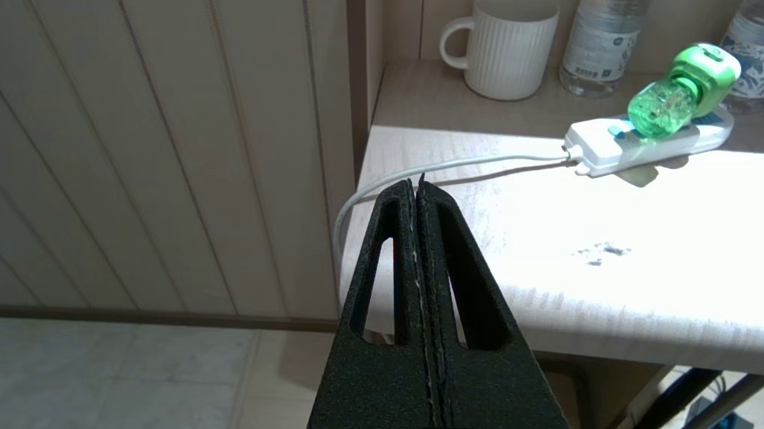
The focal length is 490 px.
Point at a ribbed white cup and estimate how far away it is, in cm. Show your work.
Position in the image: (510, 24)
Endpoints: (445, 27), (548, 54)
Size in pixels = √((548 − 445)² + (54 − 27)²) = 106 px
Real size ≈ 10.8 cm
Distance from the camera = focal length × real size ÷ size in pixels = 490 × 10.8 ÷ 106 = 49.9 cm
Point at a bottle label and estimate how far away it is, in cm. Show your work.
Position in the image: (600, 49)
Endpoints: (568, 44), (628, 59)
Size in pixels = √((628 − 568)² + (59 − 44)²) = 62 px
Real size ≈ 6.1 cm
Distance from the camera = focal length × real size ÷ size in pixels = 490 × 6.1 ÷ 62 = 48.2 cm
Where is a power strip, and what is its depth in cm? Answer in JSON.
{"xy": [610, 149], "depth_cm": 42.3}
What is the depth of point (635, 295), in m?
0.350
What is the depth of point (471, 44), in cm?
50.3
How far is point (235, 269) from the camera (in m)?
0.933
